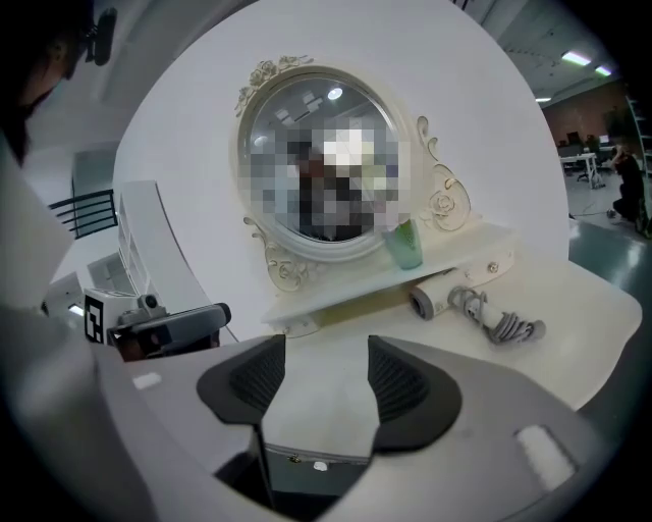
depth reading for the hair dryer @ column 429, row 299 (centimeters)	25.0
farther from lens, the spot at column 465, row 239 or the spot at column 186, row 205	spot at column 186, row 205
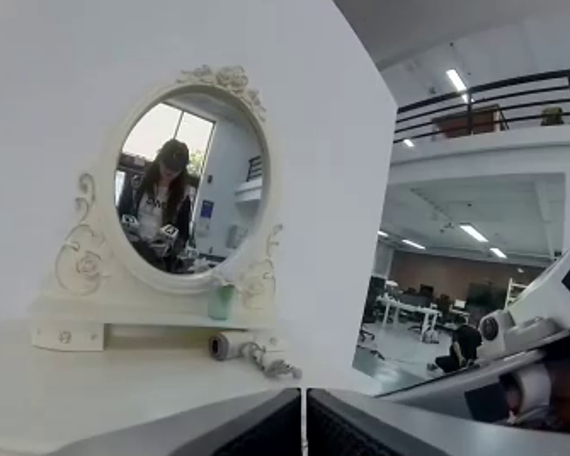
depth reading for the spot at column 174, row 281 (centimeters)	69.8
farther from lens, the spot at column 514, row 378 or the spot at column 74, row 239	spot at column 74, row 239
